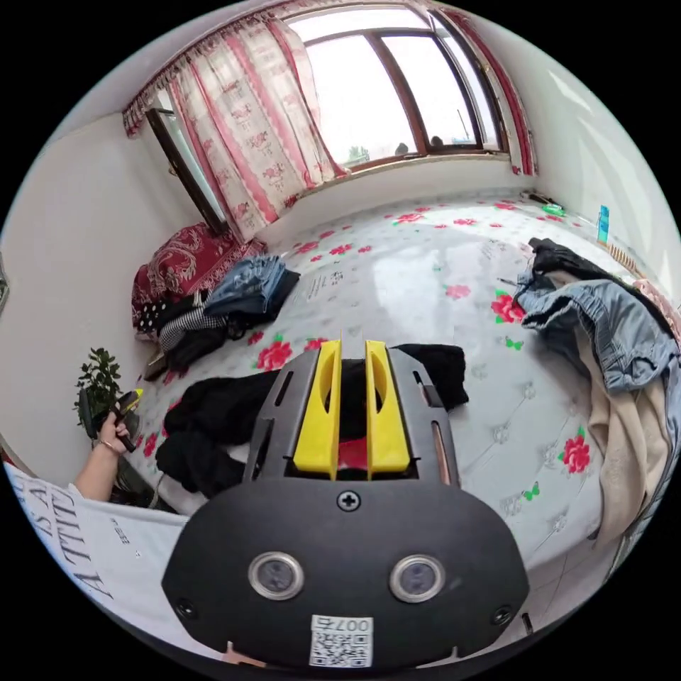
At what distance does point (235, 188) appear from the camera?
1.596 metres

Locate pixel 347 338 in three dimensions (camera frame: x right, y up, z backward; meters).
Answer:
(0.017, 0.042, -0.810)

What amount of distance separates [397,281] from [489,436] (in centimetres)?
80.6

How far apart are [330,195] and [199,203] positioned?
144.8cm

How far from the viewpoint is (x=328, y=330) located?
0.882 metres

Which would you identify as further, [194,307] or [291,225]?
[291,225]

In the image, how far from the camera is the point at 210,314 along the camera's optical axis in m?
1.055

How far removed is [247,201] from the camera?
1.757 metres

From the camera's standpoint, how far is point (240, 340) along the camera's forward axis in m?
1.112

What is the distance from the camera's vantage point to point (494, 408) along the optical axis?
1.431 feet

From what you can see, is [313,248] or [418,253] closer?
[418,253]

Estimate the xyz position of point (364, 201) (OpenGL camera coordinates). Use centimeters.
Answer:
(24.5, 169.0, -193.9)

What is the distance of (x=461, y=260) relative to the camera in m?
0.913

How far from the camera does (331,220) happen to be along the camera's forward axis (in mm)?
2150

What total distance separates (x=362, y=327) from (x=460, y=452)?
580mm

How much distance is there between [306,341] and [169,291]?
5.083ft

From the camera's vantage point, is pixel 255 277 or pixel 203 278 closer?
pixel 255 277

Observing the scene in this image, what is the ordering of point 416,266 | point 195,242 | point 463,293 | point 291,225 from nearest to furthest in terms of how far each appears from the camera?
point 463,293
point 416,266
point 195,242
point 291,225

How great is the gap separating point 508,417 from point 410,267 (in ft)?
2.884

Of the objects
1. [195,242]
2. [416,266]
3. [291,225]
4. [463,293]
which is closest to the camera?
[463,293]

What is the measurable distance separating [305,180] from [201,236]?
4.248ft

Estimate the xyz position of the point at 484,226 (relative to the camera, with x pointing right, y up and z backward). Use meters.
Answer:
(1.061, 0.917, -1.114)

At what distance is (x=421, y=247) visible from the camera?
1133 millimetres
